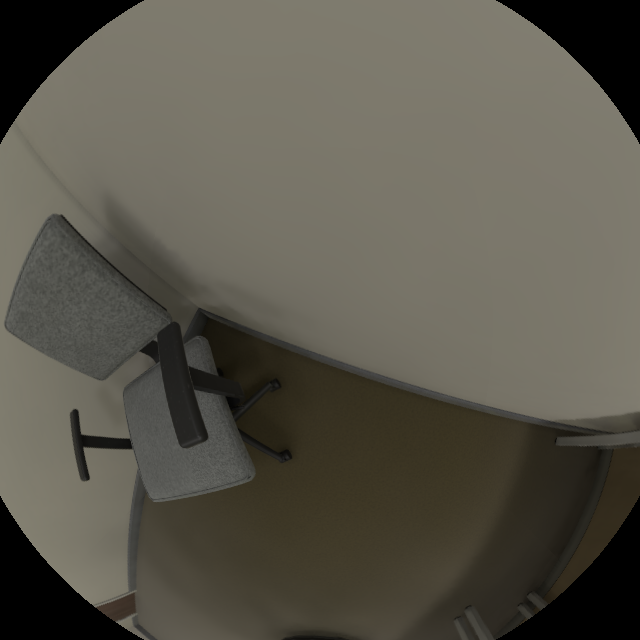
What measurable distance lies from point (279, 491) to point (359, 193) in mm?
1057

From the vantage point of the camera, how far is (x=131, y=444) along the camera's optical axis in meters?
0.501

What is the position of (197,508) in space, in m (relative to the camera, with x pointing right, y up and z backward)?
(-0.648, -0.998, -0.728)

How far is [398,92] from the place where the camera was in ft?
0.229

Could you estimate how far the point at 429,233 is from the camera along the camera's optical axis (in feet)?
0.532

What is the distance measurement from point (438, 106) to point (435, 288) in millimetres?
189

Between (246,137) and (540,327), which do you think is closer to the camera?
(246,137)

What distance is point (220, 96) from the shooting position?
9.2cm

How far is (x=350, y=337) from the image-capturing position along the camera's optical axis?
20.23 inches

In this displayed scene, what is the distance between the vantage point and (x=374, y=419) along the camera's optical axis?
0.819 metres

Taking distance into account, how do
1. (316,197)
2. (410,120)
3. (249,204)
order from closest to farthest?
(410,120) < (316,197) < (249,204)

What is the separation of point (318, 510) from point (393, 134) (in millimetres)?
1099

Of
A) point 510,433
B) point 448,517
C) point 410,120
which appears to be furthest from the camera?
point 510,433

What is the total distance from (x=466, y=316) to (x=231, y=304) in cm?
66.1

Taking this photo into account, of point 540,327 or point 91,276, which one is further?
point 91,276

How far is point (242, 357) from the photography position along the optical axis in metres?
1.030

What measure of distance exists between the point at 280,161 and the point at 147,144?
7.34 inches

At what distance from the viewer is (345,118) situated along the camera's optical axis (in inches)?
3.88

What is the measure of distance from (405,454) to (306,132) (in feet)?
3.239

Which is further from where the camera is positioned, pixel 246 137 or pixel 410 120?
pixel 246 137

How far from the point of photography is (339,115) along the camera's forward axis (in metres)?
0.097

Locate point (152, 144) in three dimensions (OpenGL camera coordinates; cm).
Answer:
(-19.3, 20.3, -14.2)

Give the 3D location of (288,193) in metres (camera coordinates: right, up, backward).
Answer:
(-0.030, 0.119, -0.182)
